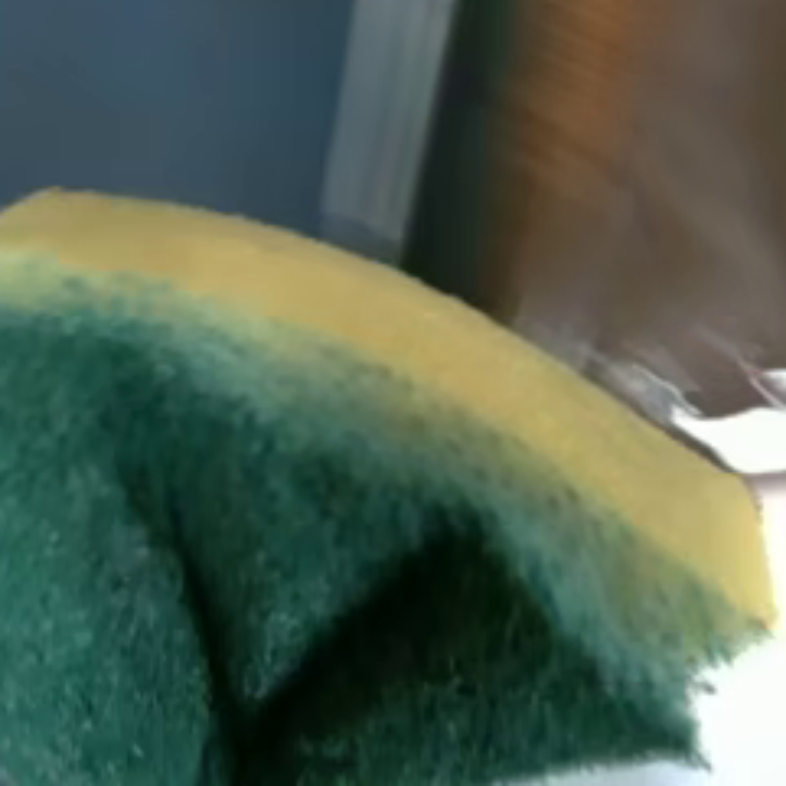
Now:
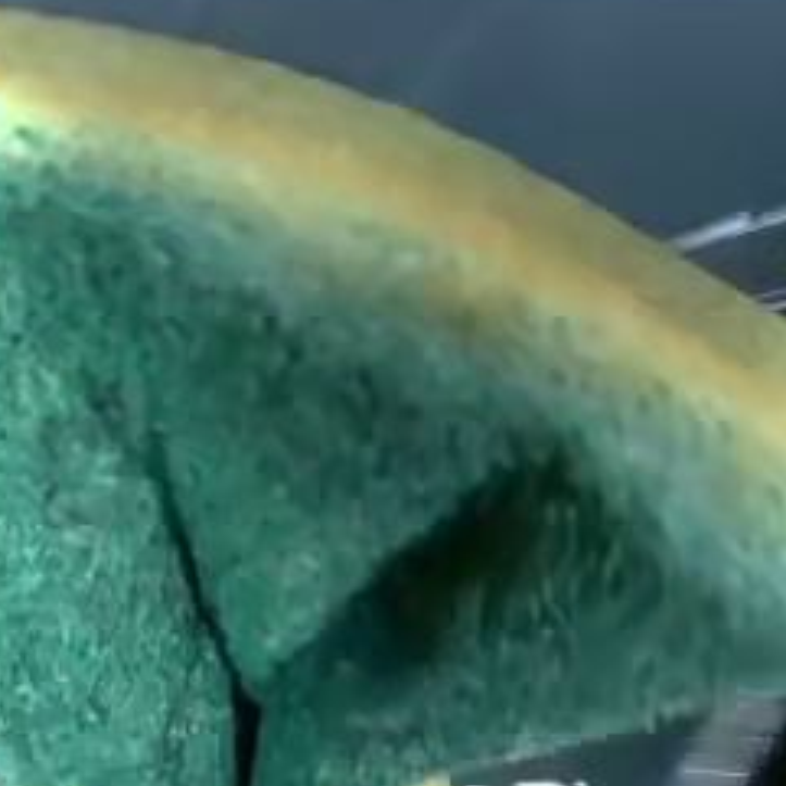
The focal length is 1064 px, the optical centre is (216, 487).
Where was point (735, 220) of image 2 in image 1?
hidden
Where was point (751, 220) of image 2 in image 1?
hidden
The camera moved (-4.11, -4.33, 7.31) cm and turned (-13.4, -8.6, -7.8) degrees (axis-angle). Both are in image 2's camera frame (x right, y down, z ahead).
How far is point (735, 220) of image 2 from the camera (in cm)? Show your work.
Same point in image 1: hidden, so can't triangulate
Depth ≈ 12.3 cm
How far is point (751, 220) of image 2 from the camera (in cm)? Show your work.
Same point in image 1: hidden, so can't triangulate
Depth ≈ 12.3 cm
